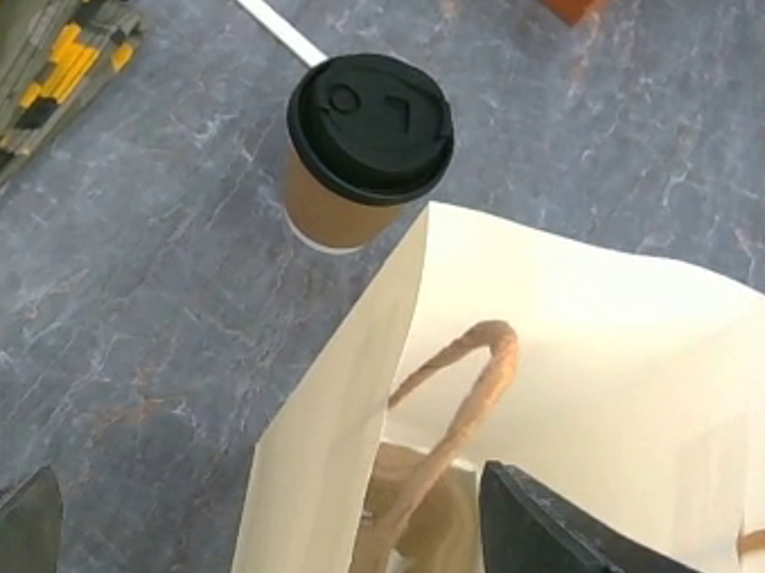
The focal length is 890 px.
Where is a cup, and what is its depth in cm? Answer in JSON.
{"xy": [371, 127], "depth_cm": 44.5}
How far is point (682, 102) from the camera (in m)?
0.631
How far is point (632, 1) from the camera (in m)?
0.653
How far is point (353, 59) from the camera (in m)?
0.459
